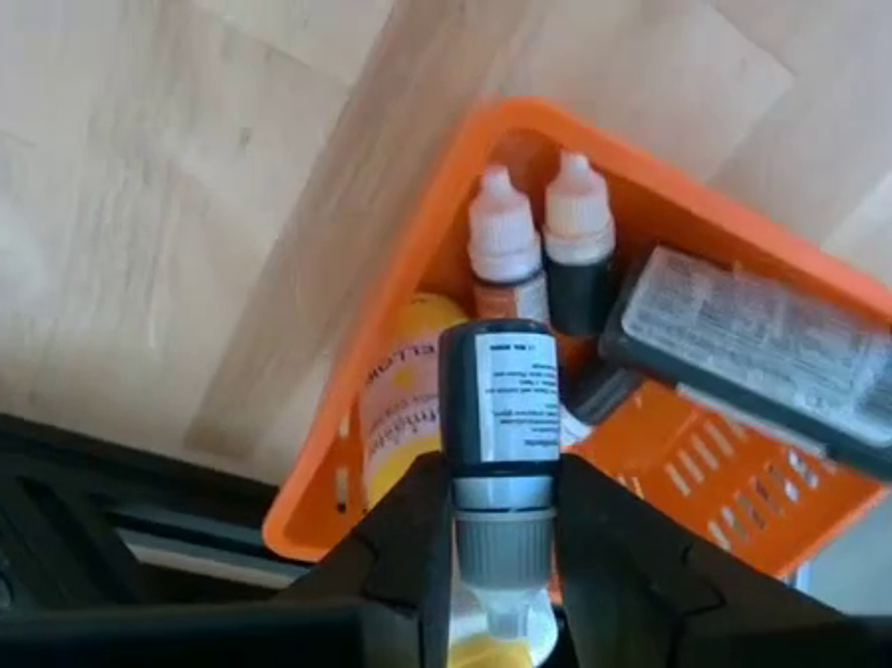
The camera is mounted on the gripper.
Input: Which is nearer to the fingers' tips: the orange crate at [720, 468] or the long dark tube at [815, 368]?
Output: long dark tube
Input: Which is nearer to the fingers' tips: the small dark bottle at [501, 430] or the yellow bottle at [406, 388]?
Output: small dark bottle
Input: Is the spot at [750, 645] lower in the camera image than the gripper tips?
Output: yes
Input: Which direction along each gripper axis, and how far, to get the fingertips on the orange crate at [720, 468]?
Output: right by 3.1 inches, down by 1.8 inches, forward by 3.4 inches
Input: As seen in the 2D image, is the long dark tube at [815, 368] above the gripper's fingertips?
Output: yes
